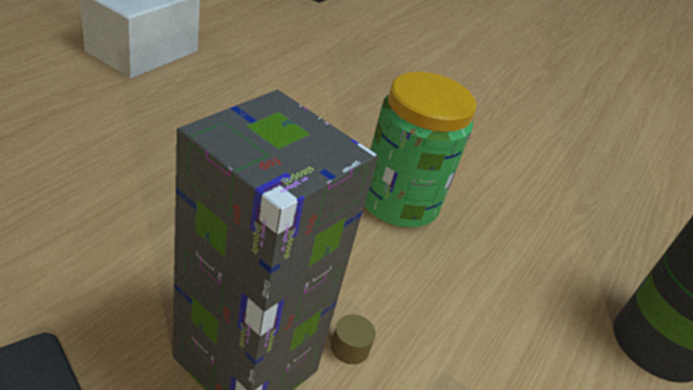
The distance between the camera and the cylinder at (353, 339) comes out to 45 cm.
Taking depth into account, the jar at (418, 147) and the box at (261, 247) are 25 cm apart.
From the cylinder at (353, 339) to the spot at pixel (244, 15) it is 56 cm.
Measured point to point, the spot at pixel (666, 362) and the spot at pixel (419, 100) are 28 cm apart.
